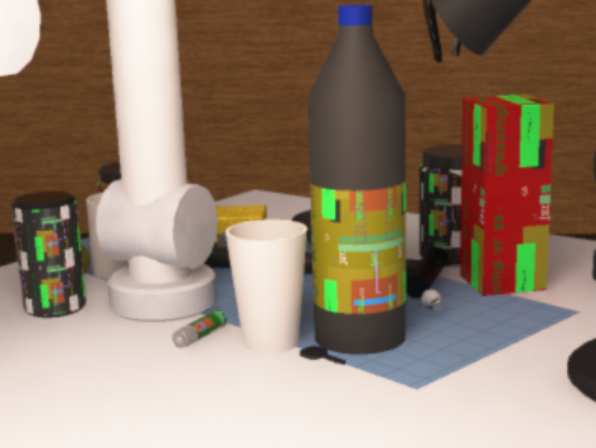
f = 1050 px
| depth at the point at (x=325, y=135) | 92 cm |
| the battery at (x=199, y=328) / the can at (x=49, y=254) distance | 19 cm |
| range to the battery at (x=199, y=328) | 101 cm |
